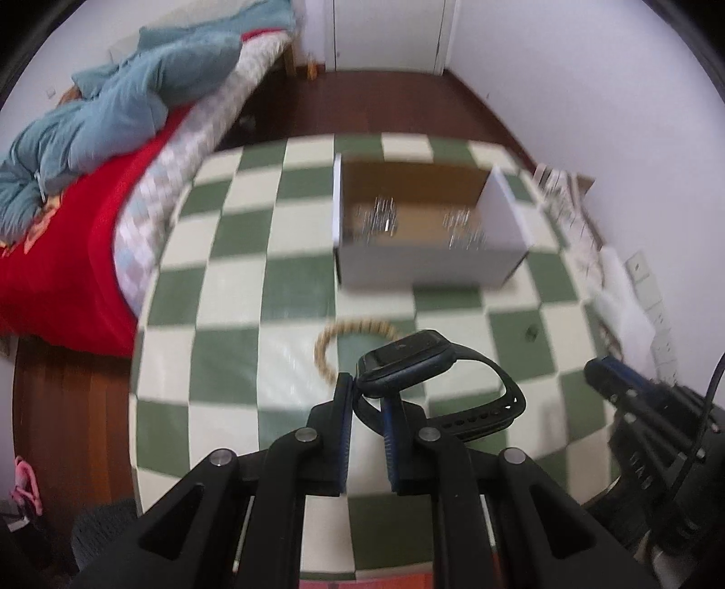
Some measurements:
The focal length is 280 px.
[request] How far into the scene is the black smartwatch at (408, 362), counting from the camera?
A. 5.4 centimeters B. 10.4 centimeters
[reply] B
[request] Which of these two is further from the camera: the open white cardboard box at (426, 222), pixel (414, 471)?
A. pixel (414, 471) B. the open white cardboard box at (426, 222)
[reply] B
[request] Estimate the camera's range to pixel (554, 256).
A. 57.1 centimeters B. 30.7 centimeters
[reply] B
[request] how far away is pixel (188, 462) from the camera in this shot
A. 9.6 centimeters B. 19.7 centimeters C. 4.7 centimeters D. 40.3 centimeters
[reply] B
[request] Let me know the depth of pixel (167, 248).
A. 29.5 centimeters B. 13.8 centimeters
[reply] A
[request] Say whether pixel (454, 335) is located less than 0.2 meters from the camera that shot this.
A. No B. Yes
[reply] A
